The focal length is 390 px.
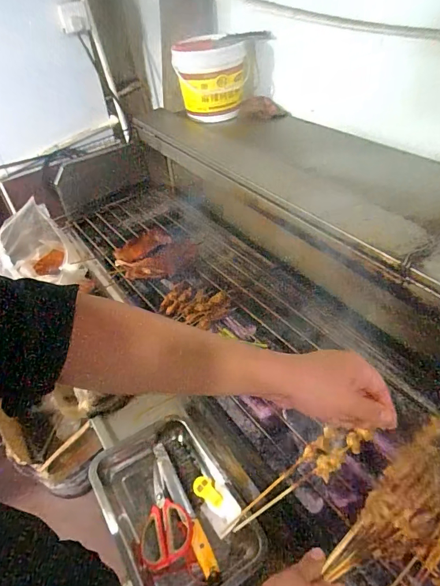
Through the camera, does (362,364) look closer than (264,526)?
Yes

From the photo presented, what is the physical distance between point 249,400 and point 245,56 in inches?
36.02

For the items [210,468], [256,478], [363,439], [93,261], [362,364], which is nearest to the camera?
[362,364]

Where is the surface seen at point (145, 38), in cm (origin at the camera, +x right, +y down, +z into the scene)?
(-32.8, -111.3, 162.5)

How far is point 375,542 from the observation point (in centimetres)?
45.7

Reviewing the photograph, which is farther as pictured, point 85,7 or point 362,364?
point 85,7

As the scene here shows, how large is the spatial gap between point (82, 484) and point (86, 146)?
137.5 cm

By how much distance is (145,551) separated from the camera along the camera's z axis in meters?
0.683

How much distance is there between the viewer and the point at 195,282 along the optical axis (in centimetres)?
90.7

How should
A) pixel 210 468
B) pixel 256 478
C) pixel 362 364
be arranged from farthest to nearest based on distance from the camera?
pixel 210 468 > pixel 256 478 > pixel 362 364

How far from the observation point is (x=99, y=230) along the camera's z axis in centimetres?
115.7

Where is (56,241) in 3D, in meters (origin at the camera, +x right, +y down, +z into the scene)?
(-0.504, -0.161, 1.173)

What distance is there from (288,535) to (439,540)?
25.2cm

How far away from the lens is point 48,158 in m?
1.543

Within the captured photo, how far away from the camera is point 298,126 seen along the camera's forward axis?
42.88 inches

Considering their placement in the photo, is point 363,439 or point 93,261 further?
point 93,261

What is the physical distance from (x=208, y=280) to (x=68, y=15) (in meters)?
1.216

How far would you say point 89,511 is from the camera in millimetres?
1474

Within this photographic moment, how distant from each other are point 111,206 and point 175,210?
0.206 meters

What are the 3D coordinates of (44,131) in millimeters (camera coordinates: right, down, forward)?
(-782, -724, 1670)

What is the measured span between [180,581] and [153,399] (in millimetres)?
331

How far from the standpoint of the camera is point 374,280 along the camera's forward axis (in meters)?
0.639

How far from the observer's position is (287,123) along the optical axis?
1101 millimetres
